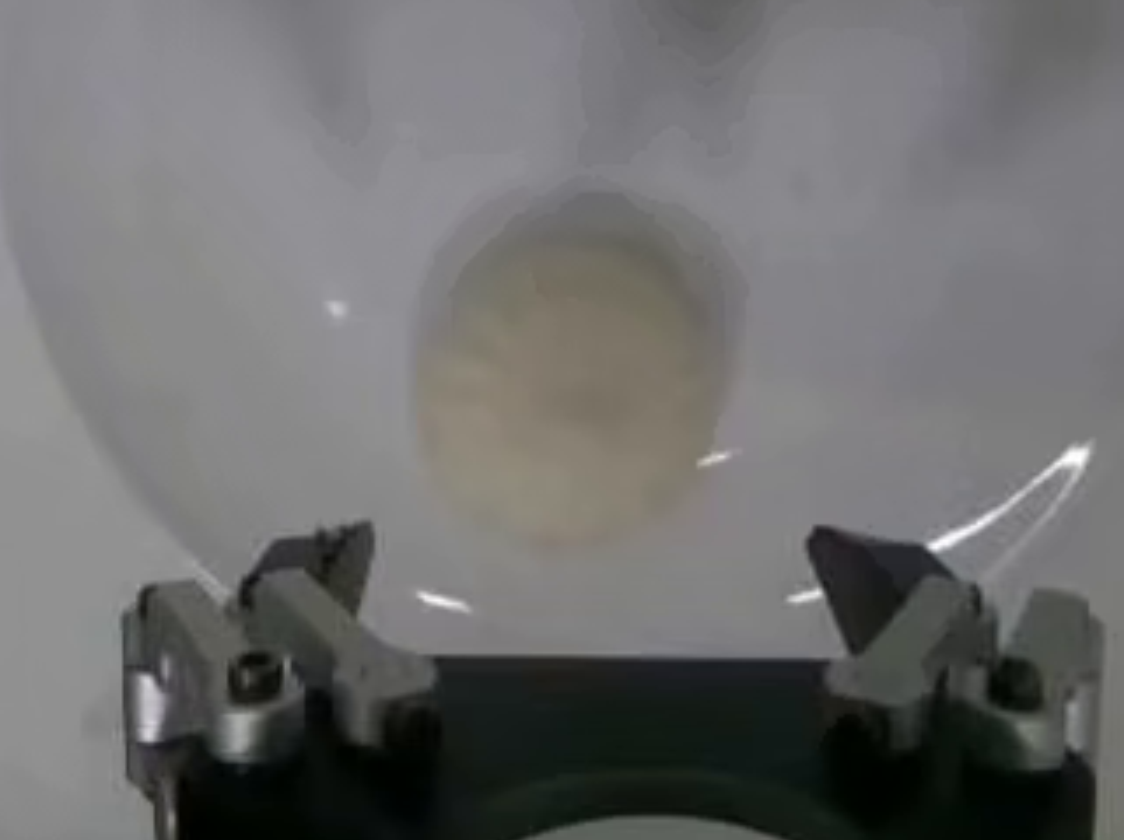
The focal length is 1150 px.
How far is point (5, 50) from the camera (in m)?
0.283
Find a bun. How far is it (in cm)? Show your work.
Location: (569, 386)
Opposite edges: (569, 239), (569, 544)
Size in pixels = 544 − 239 = 305 px
Physical size ≈ 8.6 cm
Depth = focal length × physical size ÷ size in pixels = 1150 × 8.6 ÷ 305 = 32.4 cm
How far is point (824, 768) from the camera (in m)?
0.144
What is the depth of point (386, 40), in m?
0.307
